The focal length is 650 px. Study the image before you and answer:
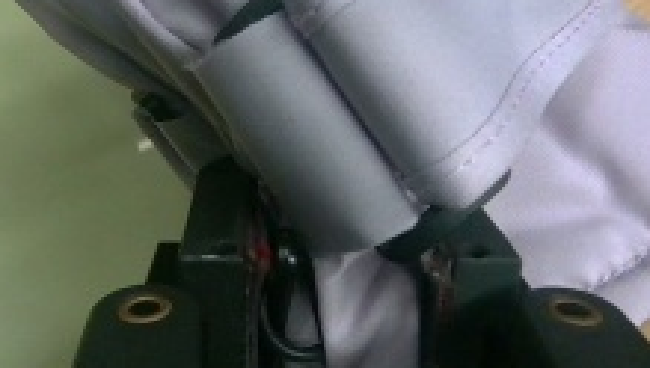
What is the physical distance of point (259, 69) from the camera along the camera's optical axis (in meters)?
0.075

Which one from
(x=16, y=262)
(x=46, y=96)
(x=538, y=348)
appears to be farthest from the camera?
(x=46, y=96)

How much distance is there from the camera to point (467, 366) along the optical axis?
80 millimetres

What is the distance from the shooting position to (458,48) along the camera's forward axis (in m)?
0.076

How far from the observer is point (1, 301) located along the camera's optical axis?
0.716 ft

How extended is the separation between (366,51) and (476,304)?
0.032m

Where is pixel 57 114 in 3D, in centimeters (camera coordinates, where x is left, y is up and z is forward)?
(10.8, 2.8, 25.0)

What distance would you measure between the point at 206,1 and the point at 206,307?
1.53 inches

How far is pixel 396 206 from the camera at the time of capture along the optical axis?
0.258ft

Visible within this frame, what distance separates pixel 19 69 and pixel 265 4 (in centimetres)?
21.1

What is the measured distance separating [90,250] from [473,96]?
19.4cm

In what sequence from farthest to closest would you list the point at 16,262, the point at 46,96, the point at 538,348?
the point at 46,96
the point at 16,262
the point at 538,348

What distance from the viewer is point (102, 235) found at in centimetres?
23.8

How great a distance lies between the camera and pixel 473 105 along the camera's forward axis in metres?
0.076

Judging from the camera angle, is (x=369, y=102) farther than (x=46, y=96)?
No

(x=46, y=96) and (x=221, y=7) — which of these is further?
(x=46, y=96)

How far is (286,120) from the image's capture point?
76mm

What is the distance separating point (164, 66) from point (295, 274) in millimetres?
33

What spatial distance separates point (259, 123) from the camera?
7.7cm

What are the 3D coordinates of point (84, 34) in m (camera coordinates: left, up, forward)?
(0.034, 0.021, 0.089)

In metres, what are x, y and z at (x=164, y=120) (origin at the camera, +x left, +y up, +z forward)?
(0.024, 0.010, 0.096)

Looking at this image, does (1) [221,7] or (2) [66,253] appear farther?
(2) [66,253]
